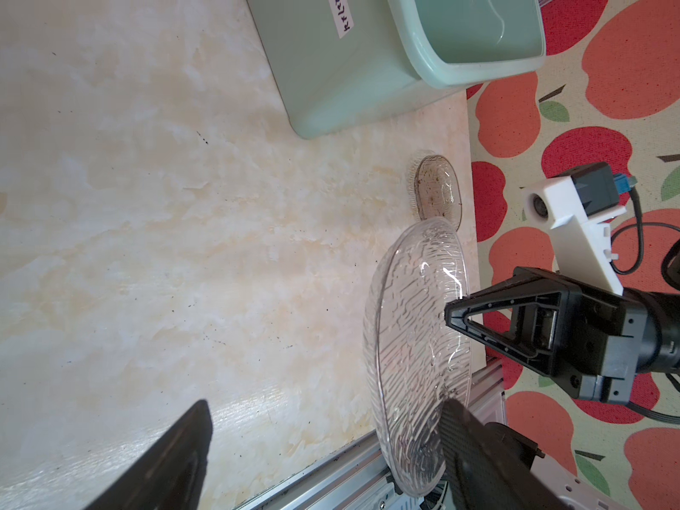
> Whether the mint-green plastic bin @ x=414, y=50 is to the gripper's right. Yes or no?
yes
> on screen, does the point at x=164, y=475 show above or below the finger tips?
below
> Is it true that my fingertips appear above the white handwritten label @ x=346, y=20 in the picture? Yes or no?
no
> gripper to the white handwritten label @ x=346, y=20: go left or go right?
right
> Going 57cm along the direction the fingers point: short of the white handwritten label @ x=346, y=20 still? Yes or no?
no
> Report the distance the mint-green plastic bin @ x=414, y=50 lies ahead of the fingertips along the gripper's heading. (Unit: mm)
177mm
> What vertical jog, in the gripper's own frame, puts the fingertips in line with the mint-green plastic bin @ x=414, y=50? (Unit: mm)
up 115mm
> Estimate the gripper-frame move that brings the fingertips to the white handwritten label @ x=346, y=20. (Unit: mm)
right 20mm, then up 142mm, then forward 237mm
